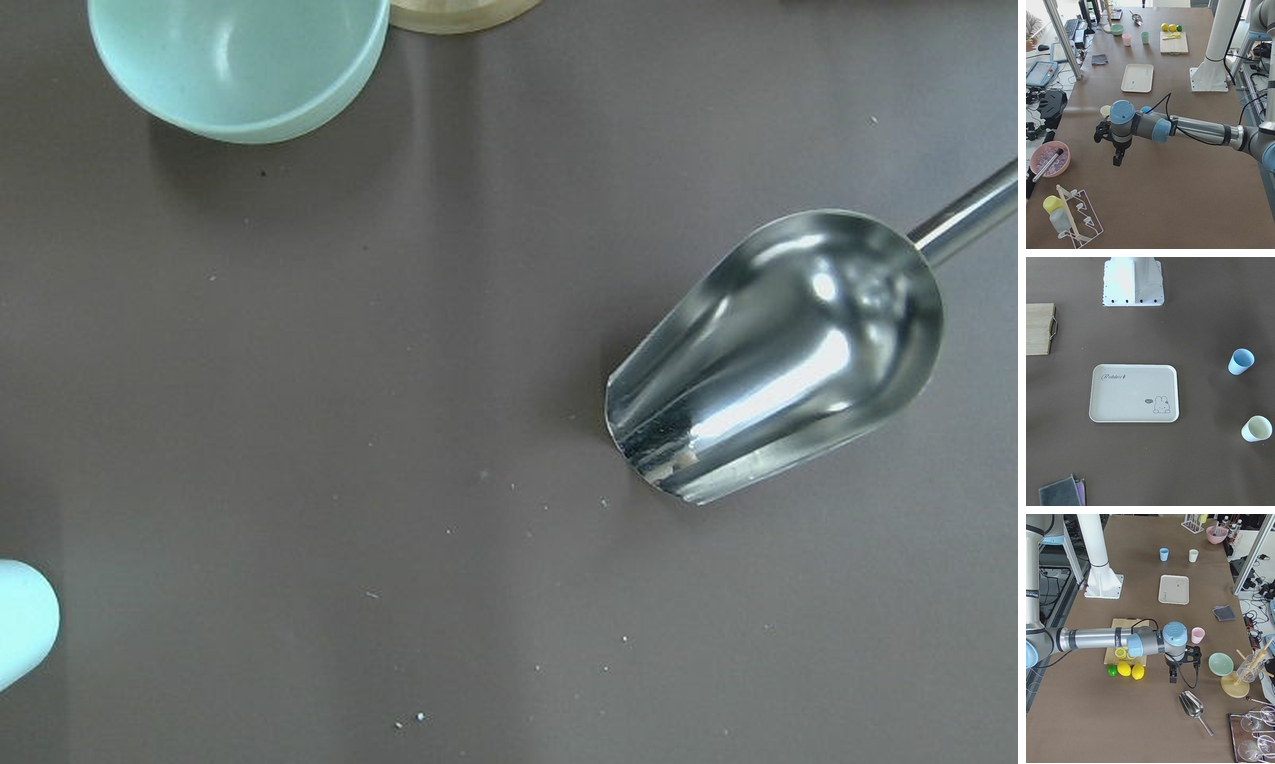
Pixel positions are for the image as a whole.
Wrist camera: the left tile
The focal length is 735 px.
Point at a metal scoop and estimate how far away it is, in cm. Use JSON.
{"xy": [779, 358], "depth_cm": 31.9}
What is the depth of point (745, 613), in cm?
33.8
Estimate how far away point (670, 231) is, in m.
0.355
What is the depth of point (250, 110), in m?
0.365
